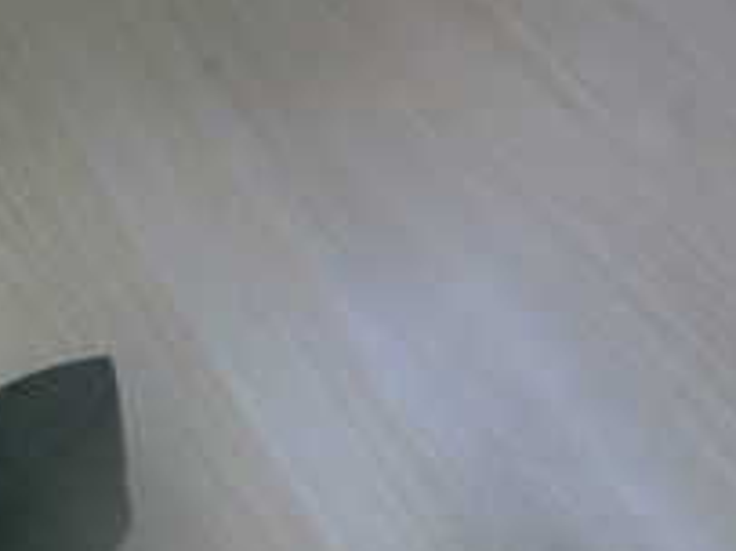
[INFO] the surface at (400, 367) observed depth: 18.4 cm
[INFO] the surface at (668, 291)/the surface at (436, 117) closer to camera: the surface at (668, 291)
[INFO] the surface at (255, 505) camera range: 17.3 cm
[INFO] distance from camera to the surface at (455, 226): 20.0 cm
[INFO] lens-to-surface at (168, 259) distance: 20.3 cm
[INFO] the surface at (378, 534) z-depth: 16.8 cm
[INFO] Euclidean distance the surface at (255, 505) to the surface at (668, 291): 10.9 cm
